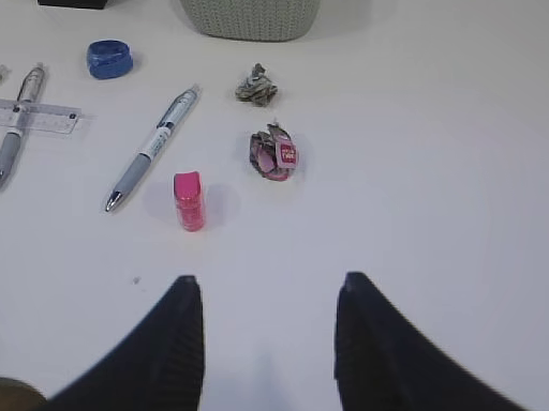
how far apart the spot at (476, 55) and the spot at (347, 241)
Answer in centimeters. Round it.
26 cm
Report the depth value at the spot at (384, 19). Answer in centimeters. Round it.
54 cm
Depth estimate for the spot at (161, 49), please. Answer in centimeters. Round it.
52 cm
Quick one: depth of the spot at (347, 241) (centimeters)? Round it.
39 cm
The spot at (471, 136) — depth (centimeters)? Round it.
45 cm
